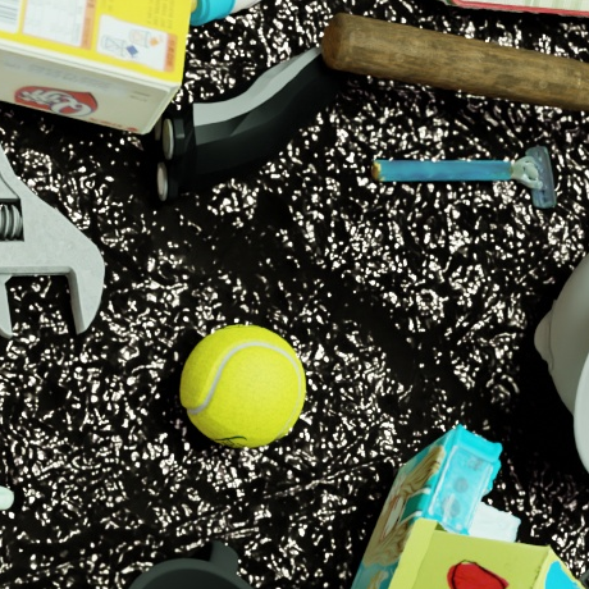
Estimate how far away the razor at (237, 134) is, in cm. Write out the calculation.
Edges: (157, 166), (341, 81)
True span parallel to the image plane ≈ 11.5 cm
Apparent span = √((341 − 157)² + (166 − 81)²) = 203 px
Focal length ≈ 1170 px
Distance from the camera = focal length × true span ÷ apparent span = 1170 × 11.5 ÷ 203 = 66.3 cm
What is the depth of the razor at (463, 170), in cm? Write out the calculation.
Edges: (375, 180), (550, 164)
True span parallel to the image plane ≈ 11.2 cm
Apparent span = √((550 − 375)² + (180 − 164)²) = 176 px
Distance from the camera = focal length × true span ÷ apparent span = 1170 × 11.2 ÷ 176 = 74.5 cm
